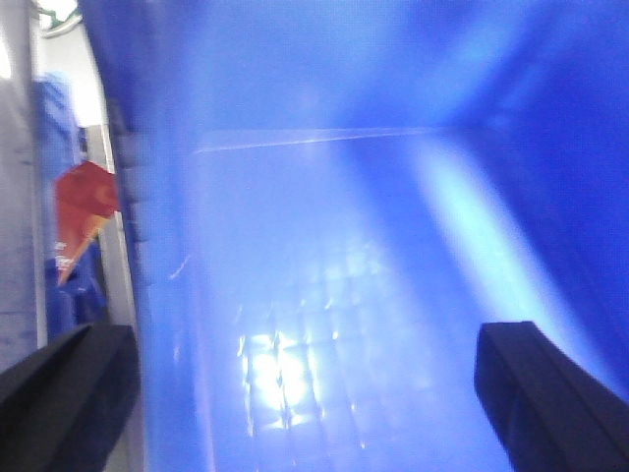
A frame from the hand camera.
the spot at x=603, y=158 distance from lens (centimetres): 35.8
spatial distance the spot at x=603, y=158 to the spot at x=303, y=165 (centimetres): 22.3
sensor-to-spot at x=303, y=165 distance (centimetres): 38.9
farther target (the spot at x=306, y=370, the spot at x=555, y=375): spot at x=306, y=370
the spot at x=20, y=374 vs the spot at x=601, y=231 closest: spot at x=20, y=374
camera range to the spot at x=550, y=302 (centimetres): 35.9
